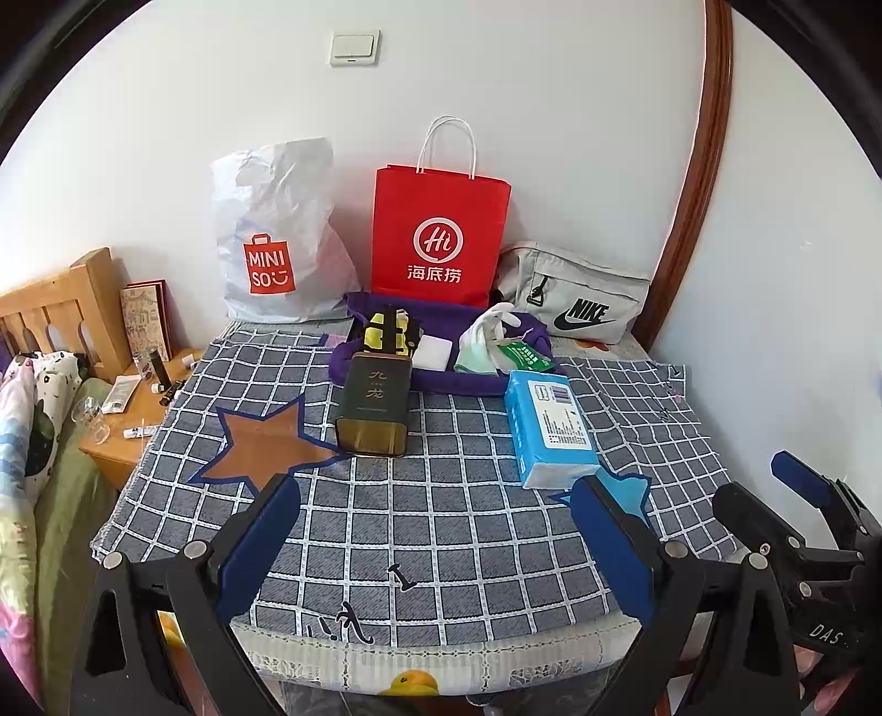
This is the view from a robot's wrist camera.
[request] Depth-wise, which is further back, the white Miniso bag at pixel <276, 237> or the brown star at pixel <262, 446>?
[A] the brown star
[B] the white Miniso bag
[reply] B
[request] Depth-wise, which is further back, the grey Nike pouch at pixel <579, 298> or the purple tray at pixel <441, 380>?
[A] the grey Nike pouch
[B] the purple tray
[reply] A
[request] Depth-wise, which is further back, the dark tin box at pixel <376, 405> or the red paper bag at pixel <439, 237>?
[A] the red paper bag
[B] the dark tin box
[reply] A
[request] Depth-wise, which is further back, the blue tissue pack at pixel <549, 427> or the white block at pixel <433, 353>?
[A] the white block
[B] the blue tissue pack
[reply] A
